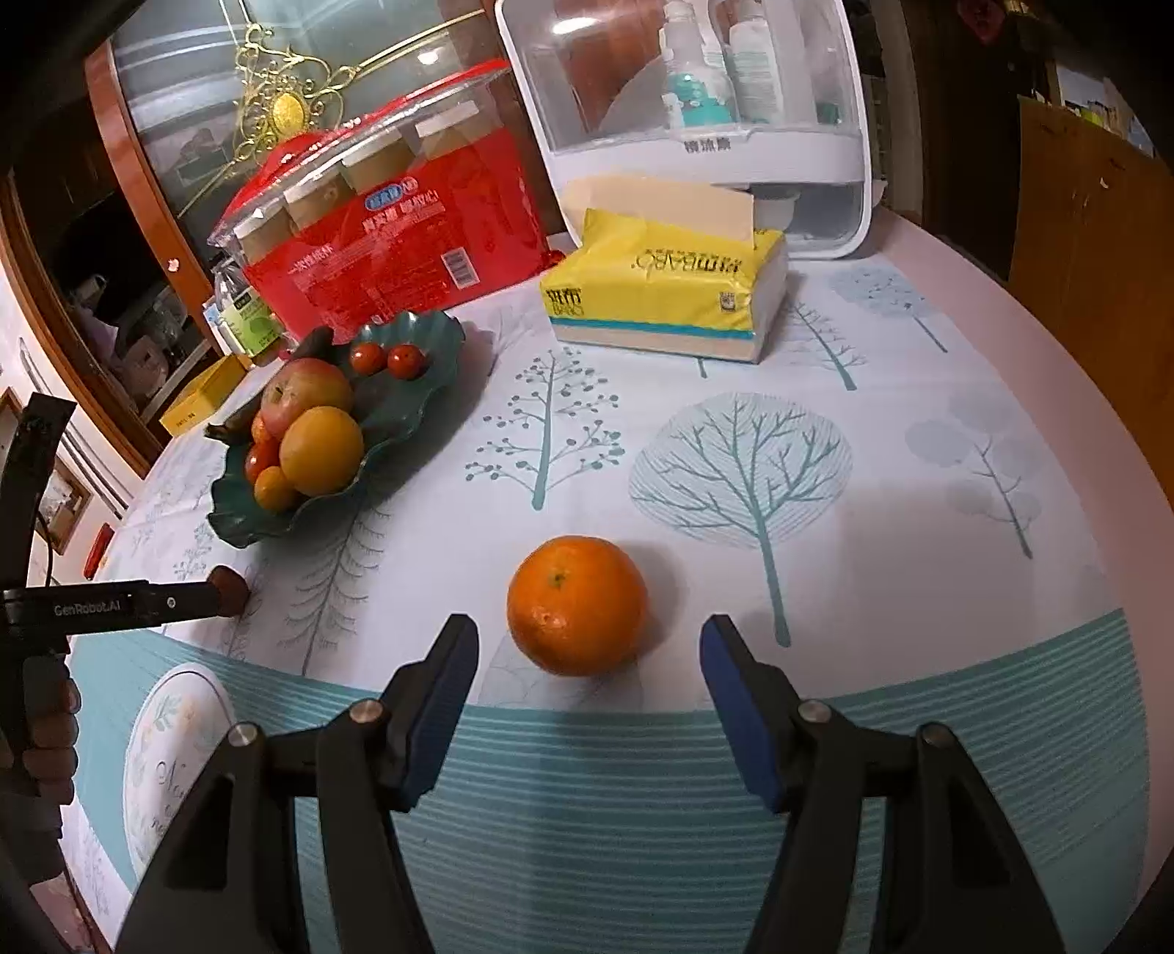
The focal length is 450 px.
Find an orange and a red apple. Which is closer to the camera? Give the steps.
Orange: pixel (577, 604), depth ≈ 12.6 cm
Red apple: pixel (307, 382), depth ≈ 24.4 cm
Comparison: 12.6 < 24.4
Closer: orange
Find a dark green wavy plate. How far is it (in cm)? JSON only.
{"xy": [389, 405], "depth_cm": 28.7}
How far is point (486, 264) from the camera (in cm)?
35.5
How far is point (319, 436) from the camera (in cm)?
21.4
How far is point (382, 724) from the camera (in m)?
0.071
